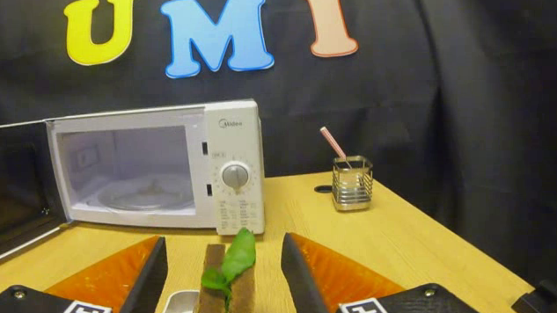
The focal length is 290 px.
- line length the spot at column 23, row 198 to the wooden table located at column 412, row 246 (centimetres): 63
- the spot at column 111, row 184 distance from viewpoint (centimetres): 57
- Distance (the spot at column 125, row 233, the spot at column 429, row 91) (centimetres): 88
